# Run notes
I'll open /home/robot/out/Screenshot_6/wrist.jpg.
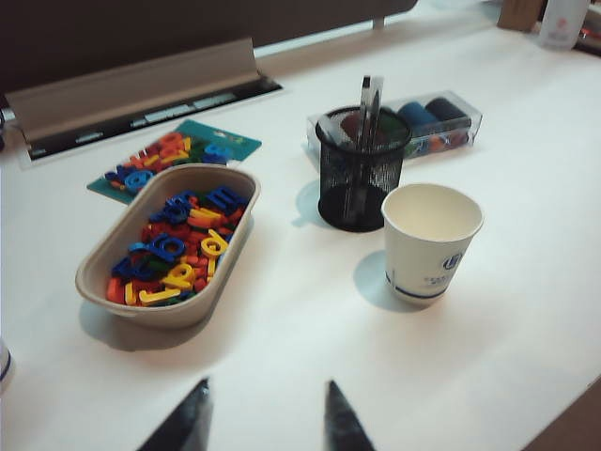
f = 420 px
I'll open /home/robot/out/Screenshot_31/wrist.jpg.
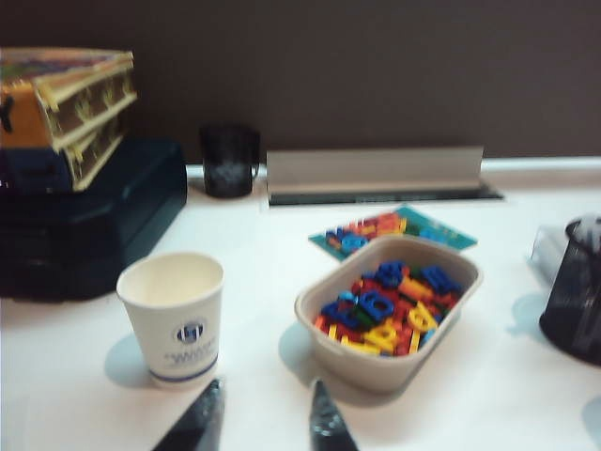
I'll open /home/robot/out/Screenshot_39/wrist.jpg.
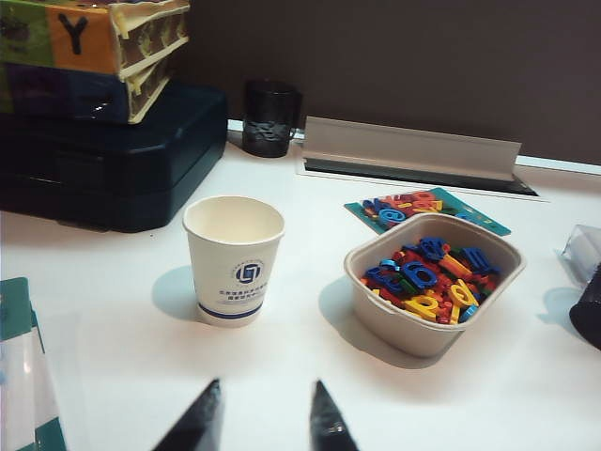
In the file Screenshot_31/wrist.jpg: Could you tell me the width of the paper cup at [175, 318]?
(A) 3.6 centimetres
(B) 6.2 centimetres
(B)
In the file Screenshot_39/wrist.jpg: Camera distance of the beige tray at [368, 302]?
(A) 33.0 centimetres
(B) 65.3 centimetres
(A)
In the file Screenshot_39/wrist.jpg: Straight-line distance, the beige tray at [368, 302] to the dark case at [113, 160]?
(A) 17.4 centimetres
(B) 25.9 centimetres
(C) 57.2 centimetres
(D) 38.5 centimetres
(B)
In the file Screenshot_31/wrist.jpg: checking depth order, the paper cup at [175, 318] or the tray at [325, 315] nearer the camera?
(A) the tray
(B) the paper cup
(B)
